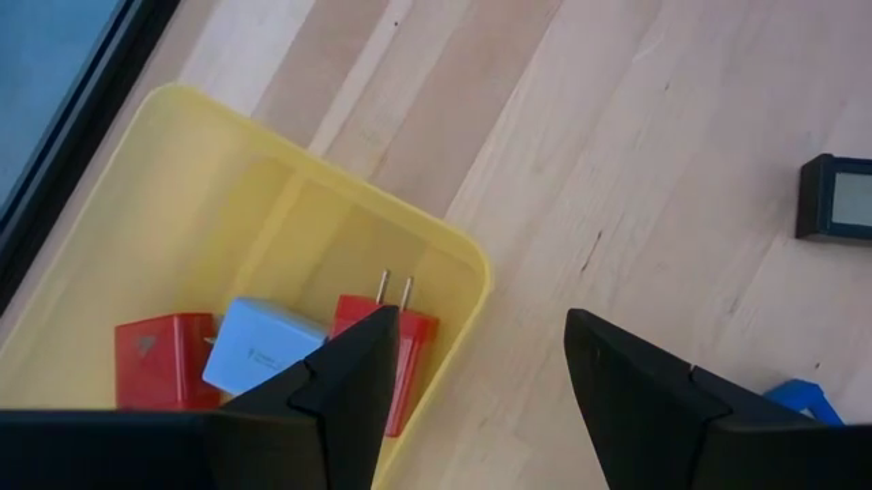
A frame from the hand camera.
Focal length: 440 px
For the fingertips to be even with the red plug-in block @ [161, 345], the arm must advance four inches.
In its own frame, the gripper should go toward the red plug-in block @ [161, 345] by six inches left and three inches down.
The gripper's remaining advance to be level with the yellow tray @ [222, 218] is six inches.
